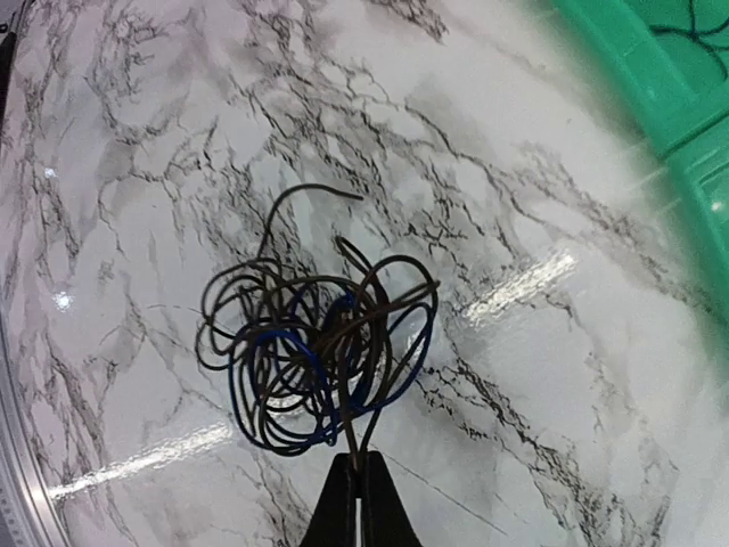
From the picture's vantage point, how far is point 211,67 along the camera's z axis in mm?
217

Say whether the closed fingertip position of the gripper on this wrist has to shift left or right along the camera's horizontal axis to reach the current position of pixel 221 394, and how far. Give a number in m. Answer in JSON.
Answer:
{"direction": "left", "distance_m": 0.066}

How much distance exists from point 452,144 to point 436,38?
67 mm

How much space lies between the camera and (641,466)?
5.01 inches

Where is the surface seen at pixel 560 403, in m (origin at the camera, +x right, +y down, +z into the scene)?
(0.086, 0.056, 0.143)

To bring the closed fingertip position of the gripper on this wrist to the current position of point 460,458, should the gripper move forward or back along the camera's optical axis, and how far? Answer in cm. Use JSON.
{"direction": "forward", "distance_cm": 5.5}

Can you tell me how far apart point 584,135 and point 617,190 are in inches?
1.22

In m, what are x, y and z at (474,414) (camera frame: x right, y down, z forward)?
(0.050, 0.060, 0.151)

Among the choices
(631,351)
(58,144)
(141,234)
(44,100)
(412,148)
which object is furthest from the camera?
(44,100)

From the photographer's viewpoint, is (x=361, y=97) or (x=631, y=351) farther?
(x=361, y=97)

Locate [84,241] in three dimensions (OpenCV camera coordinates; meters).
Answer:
(-0.180, -0.020, 0.220)

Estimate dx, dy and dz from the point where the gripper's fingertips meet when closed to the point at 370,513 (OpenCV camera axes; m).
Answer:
(0.002, -0.005, -0.028)

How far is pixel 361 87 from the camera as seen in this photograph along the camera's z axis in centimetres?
18.8

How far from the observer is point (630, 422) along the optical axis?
0.133 m

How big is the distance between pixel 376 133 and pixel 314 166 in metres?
0.034

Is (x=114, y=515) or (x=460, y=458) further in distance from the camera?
(x=114, y=515)

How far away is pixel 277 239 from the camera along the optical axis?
0.604ft

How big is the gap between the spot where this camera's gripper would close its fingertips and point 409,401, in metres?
0.068

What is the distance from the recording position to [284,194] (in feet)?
0.615

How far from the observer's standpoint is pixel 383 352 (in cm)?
16.1

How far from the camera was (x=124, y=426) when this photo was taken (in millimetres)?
190

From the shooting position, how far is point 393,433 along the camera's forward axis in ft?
0.516

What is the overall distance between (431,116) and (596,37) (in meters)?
0.089

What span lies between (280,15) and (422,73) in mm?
107

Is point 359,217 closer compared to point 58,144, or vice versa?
point 359,217

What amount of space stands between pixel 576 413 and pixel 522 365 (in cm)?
3.3

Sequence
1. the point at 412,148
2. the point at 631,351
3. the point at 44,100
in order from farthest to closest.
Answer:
the point at 44,100 → the point at 412,148 → the point at 631,351
